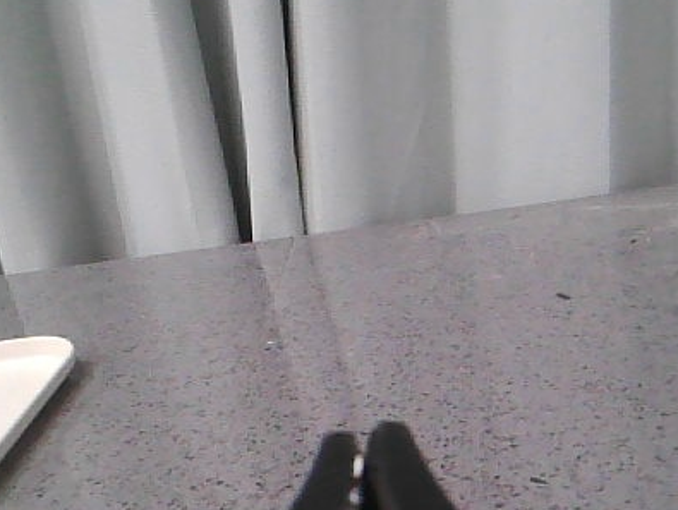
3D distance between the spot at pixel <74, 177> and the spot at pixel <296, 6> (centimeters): 22.7
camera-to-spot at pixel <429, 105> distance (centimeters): 66.7
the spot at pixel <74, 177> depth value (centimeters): 68.1
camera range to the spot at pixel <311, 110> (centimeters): 62.9
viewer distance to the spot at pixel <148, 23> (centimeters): 60.4
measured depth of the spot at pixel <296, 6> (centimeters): 60.7
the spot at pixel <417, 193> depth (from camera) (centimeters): 68.4
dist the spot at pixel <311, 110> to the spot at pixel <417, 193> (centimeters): 11.6
